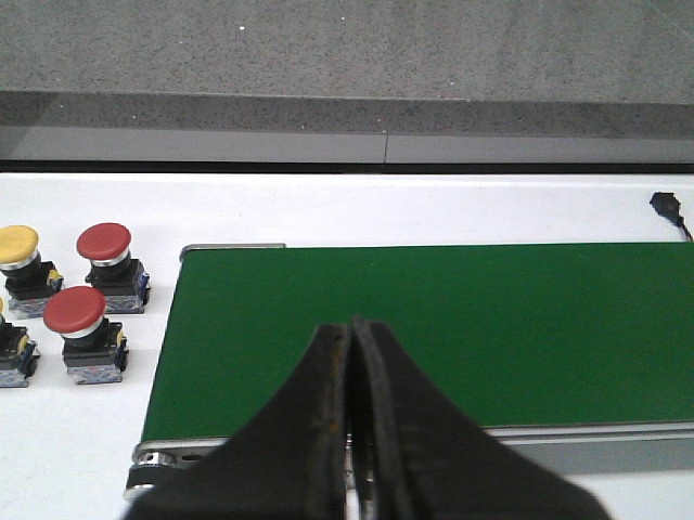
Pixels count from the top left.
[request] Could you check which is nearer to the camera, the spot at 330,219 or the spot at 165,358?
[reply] spot at 165,358
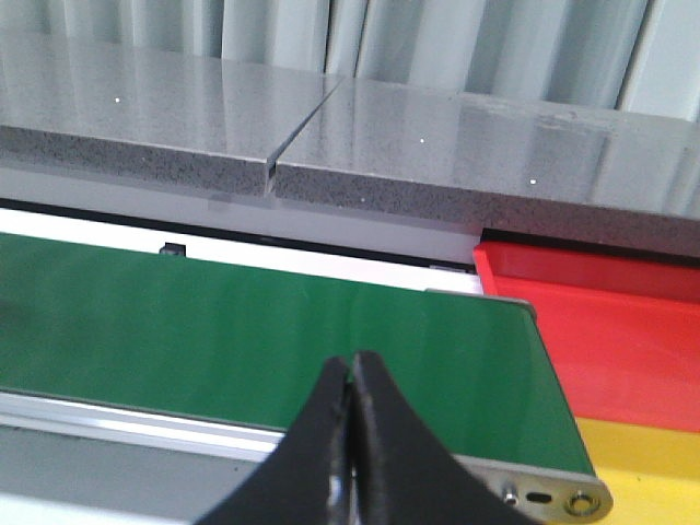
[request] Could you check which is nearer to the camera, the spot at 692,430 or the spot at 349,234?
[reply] spot at 692,430
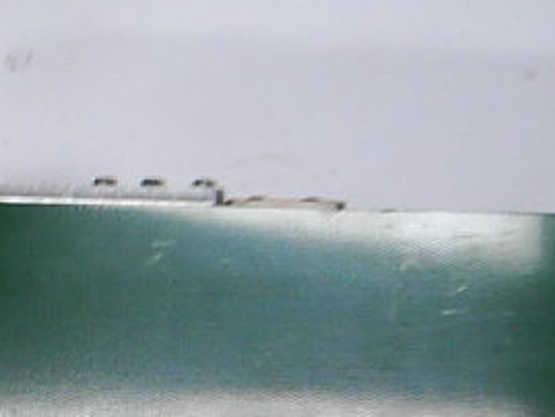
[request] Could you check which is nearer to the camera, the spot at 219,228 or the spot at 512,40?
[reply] spot at 219,228
